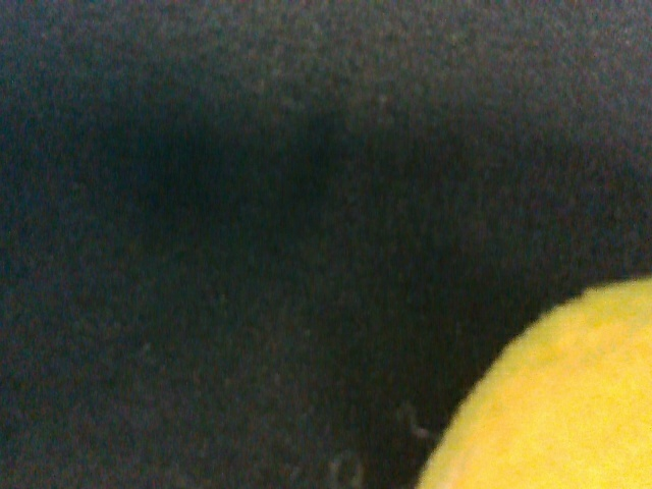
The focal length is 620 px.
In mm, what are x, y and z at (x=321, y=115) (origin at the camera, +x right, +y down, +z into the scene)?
(-1, -17, 79)

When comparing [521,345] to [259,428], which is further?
[259,428]

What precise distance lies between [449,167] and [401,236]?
0.01m

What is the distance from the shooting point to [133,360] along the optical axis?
0.08 meters

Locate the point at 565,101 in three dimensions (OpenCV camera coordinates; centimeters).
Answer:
(3.0, -1.8, 7.8)

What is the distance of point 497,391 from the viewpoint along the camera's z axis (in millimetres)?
50

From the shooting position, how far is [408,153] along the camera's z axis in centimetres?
7.9

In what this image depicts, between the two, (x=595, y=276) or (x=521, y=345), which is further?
(x=595, y=276)

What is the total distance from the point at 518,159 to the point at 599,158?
1.0cm

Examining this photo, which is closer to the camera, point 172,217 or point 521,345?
point 521,345

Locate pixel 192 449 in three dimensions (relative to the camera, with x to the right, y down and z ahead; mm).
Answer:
(-17, 26, 79)

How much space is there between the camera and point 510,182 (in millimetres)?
78

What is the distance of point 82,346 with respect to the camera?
8.0 cm

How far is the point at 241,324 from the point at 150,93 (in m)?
0.03

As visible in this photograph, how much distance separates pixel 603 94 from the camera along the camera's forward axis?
0.08m

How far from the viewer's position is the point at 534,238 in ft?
0.26

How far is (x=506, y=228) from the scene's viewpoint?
78 millimetres

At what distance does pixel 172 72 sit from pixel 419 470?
0.06 m

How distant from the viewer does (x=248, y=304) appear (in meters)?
0.08

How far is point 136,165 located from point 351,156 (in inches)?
1.09

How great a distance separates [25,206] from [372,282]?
0.148ft
